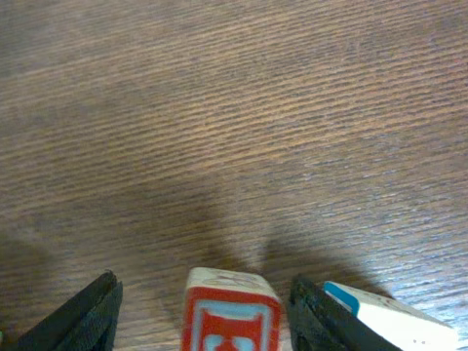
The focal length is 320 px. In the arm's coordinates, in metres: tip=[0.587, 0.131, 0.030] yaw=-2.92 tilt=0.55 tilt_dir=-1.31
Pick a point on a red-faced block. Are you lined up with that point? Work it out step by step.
Red-faced block: pixel (231, 317)
Spot straight below the gripper: (201, 290)
Error right in the image ≈ 0.009 m
Error up in the image ≈ -0.007 m
Image right, in the arm's axes = (cos(yaw), sin(yaw)) = (cos(-2.92), sin(-2.92)) = (-0.976, -0.220)
Image up, in the arm's axes = (-sin(yaw), cos(yaw)) = (0.220, -0.976)
Move = error right × image right + error up × image up = 0.009 × (-0.976, -0.220) + (-0.007) × (0.220, -0.976) = (-0.010, 0.005) m
Goal = tip + move = (0.587, 0.131) + (-0.010, 0.005) = (0.577, 0.136) m
Length of the move = √((-0.010)² + 0.005²) = 0.011 m
Lined up (within 0.02 m)? 0.011 < 0.02, so yes
